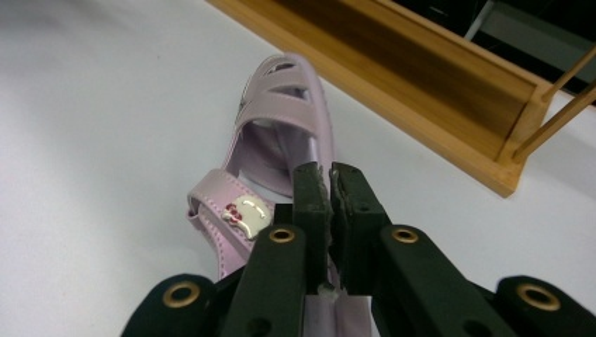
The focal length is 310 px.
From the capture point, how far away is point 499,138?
0.272 metres

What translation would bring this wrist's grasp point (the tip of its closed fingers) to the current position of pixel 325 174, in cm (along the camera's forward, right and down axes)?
(0.4, 0.2, -0.4)

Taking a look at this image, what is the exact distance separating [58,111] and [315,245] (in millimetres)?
212

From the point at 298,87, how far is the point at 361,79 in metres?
0.146

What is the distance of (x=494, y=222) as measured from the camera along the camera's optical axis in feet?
0.701

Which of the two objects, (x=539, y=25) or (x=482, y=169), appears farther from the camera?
(x=539, y=25)

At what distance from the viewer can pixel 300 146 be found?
0.148 meters

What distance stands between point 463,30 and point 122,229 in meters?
2.245

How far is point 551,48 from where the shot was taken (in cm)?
140.8

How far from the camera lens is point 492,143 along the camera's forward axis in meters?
0.263

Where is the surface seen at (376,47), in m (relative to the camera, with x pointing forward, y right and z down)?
(0.336, 0.087, -0.134)

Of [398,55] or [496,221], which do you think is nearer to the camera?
[496,221]

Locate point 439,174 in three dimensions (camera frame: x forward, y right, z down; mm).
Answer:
(233, 108, 5)

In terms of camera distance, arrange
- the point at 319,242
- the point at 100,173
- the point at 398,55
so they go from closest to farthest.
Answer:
the point at 319,242 → the point at 100,173 → the point at 398,55

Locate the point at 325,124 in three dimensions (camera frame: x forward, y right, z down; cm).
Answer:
(13.0, 1.2, -1.9)

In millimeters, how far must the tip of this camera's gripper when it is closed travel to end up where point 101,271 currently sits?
116

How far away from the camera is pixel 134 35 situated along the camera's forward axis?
271 mm

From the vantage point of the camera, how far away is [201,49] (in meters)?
0.278

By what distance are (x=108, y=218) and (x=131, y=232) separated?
0.015m

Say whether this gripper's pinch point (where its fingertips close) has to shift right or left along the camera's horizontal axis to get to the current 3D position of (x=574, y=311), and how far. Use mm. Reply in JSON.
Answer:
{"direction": "right", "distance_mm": 39}

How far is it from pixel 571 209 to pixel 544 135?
6.7cm

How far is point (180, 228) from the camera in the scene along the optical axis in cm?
16.7

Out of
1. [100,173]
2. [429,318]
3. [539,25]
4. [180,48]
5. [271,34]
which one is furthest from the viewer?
[539,25]

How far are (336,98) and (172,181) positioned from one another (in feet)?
0.509

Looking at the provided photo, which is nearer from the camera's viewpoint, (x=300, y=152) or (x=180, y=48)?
(x=300, y=152)

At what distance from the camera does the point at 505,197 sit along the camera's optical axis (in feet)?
0.755

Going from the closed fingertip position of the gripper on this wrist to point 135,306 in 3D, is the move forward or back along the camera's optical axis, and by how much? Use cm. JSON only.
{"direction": "forward", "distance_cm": 2.7}
